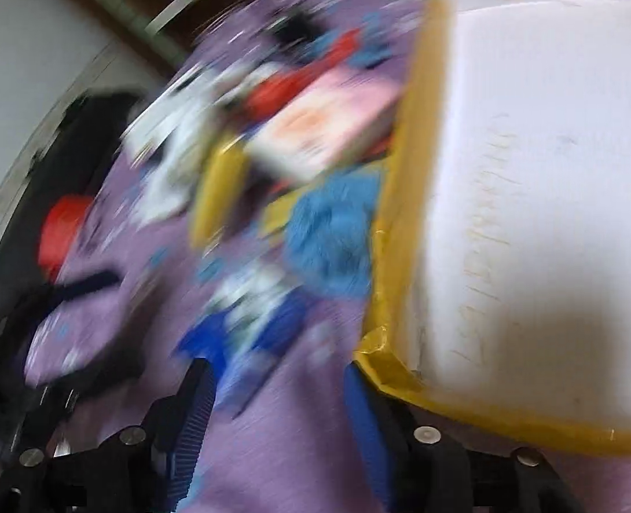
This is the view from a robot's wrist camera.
Query: How far off is the point at (x=146, y=341) from whoever took this picture (cm)? Round it. Say it as you would aloud.
Result: Twenty-five centimetres
Query: Would you say the point at (x=387, y=136) or the point at (x=237, y=29) is farther from the camera?
Result: The point at (x=237, y=29)
Query: Which of the point at (x=565, y=285) and the point at (x=529, y=205) is the camera farther from?
Result: The point at (x=529, y=205)
Query: Which of these is closer to the viewer: the point at (x=143, y=96) or the point at (x=185, y=304)?
Result: The point at (x=185, y=304)
Query: In the actual world, the point at (x=565, y=285) is how far from the point at (x=146, y=341) (cm)? Round it. Say it as you would aloud.
Result: Twenty-eight centimetres
Query: Length of the straight line joining the point at (x=143, y=96) and the point at (x=387, y=136) (cm)? Round it. Say it as you would aloud.
Result: One hundred sixty-nine centimetres
Query: Distance, the point at (x=185, y=304) to the point at (x=237, y=29) (cm)? Round it. Say it as you would aloud.
Result: Sixty-three centimetres
